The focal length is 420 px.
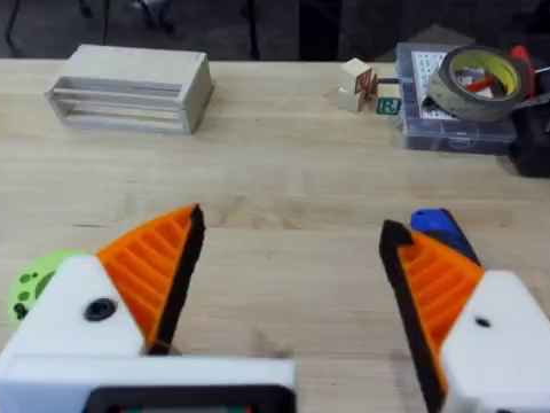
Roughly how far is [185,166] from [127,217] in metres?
0.093

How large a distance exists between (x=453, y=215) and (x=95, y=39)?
2.394m

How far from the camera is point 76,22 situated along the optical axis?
244.1 cm

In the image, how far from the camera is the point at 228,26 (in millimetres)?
2370

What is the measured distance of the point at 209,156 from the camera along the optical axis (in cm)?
52.7

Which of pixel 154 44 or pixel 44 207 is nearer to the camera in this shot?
pixel 44 207

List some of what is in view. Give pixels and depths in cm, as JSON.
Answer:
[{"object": "parts box", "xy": [460, 135], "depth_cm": 49.0}, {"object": "blue screwdriver", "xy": [438, 224], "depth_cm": 41.1}]

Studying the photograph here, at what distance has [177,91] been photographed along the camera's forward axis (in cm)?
54.0

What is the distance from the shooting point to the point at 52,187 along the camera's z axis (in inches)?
19.90

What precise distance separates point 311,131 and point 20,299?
1.219 feet

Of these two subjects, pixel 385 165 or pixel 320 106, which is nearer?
pixel 385 165

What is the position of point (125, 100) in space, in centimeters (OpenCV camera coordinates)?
(-19.1, -13.6, 54.0)

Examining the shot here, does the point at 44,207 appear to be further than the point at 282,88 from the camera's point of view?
No

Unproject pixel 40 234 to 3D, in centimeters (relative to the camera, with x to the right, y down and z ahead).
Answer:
(-25.5, 3.0, 46.5)

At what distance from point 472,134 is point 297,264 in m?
0.262

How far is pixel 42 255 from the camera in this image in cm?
44.9

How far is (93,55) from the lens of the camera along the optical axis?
58.0 centimetres

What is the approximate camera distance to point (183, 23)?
2.406 meters
